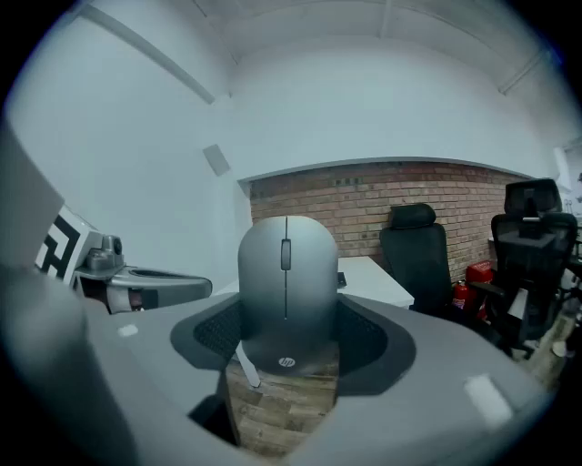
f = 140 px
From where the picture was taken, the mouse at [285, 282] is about 0.073 m away.
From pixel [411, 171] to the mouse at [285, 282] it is 1.266 m.
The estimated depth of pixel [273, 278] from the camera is 0.074 m.
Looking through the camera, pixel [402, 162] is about 0.819 m away.
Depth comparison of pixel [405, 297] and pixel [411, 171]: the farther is pixel [411, 171].
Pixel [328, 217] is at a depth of 0.988 m.
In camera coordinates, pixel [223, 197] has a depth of 0.948 m.
